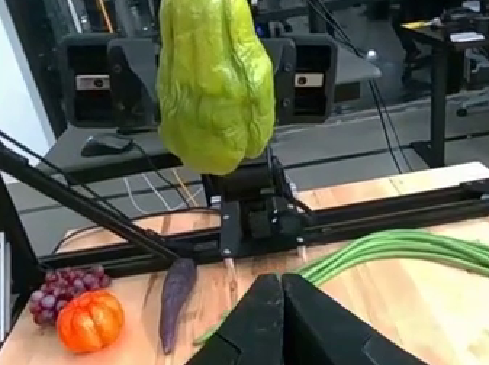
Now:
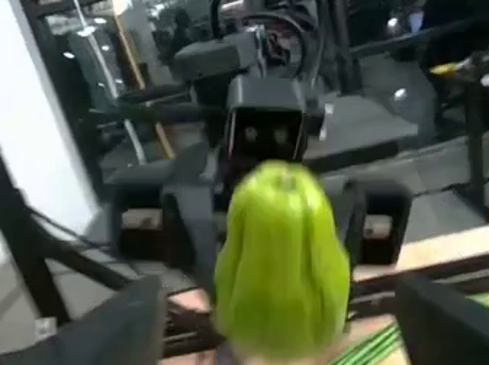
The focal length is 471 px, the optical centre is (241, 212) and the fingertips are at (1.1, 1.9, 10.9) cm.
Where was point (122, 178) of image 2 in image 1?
[70, 41]
